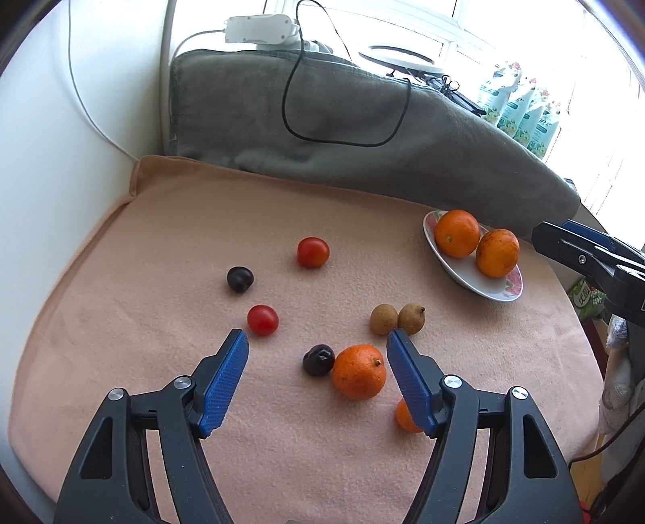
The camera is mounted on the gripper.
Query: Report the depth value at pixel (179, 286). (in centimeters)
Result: 20.2 centimeters.
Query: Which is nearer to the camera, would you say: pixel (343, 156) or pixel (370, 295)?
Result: Pixel (370, 295).
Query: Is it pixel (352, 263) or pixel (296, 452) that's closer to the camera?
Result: Pixel (296, 452).
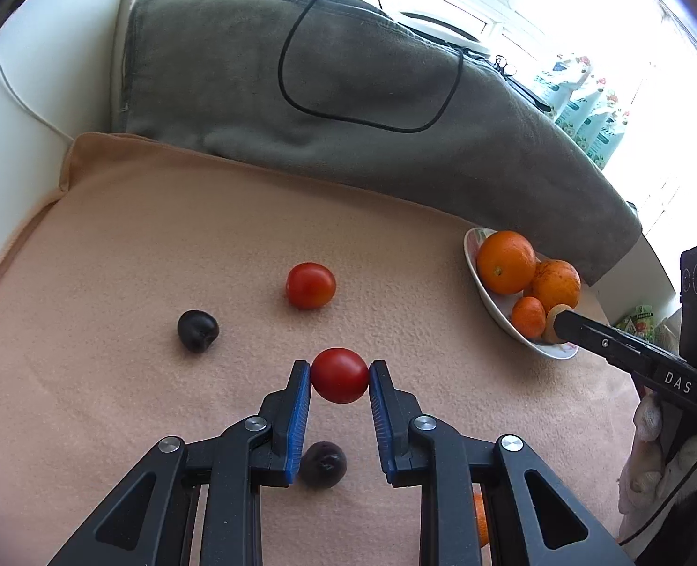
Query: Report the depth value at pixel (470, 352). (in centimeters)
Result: 21.3 centimeters.
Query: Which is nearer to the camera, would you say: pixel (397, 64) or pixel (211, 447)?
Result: Pixel (211, 447).
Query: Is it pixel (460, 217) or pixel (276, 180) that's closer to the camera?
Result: Pixel (276, 180).
